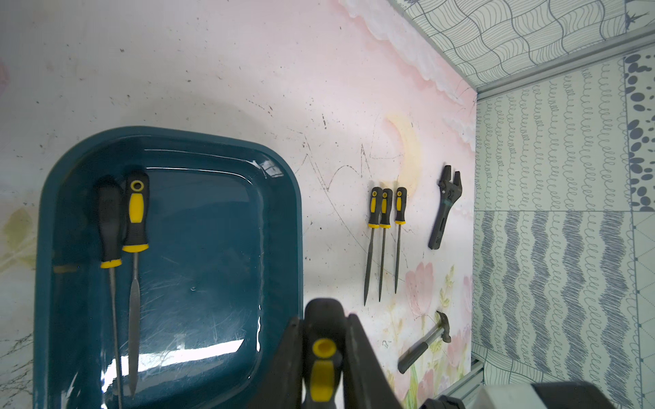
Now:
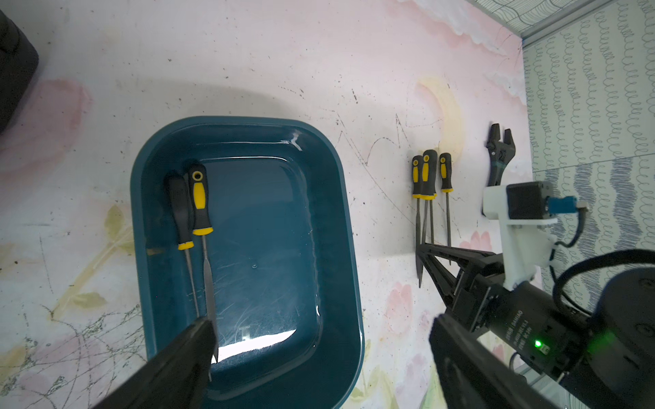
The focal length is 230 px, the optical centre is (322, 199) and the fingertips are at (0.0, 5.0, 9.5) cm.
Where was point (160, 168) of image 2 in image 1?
[91, 172]
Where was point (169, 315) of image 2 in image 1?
[77, 346]
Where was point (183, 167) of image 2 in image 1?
[122, 172]
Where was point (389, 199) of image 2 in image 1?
[346, 226]
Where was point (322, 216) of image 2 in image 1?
[275, 241]
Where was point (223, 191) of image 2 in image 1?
[168, 204]
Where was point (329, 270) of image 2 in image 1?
[275, 296]
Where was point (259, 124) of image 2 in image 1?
[218, 142]
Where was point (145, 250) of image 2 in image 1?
[51, 268]
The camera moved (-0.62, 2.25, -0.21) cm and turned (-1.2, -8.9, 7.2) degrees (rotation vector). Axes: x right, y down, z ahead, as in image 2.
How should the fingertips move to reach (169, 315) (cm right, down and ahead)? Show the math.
In image 1: (77, 346)
Lens distortion: small
With the camera's turn undone = (77, 346) rotated by (1.2, 8.9, -7.2) degrees = (161, 345)
Shift in y = 345 - 315 = 30 px
Pixels from centre = 345 - 199 = 146 px
Depth = (focal length * move down - pixels from centre * move ahead) / shift = (230 * 2.25 - 146 * (-0.21)) / 30 = (517.5 - (-30.66)) / 30 = 548.16 / 30 = 18.3 cm
Right of the camera: about -12.2 cm
Down from the camera: about 8.7 cm
Offset = (right, down, depth) - fingertips = (-12.2, 8.7, 18.3) - (0.0, 5.0, 9.5) = (-12.2, 3.7, 8.8) cm
Is that point where the fingertips would close? no
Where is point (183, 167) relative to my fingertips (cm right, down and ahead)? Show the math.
In image 1: (122, 172)
Lens distortion: small
With the camera's turn undone = (122, 172) rotated by (1.2, 8.9, -7.2) degrees = (176, 191)
Shift in y = 191 - 167 = 24 px
Pixels from centre = 191 - 199 = -8 px
Depth = (focal length * move down - pixels from centre * move ahead) / shift = (230 * 2.25 - (-8) * (-0.21)) / 24 = (517.5 - 1.68) / 24 = 515.82 / 24 = 21.5 cm
Right of the camera: about -13.0 cm
Down from the camera: about -2.8 cm
Offset = (right, down, depth) - fingertips = (-13.0, -2.8, 21.5) - (0.0, 5.0, 9.5) = (-13.0, -7.8, 12.0) cm
Is that point where the fingertips would close? no
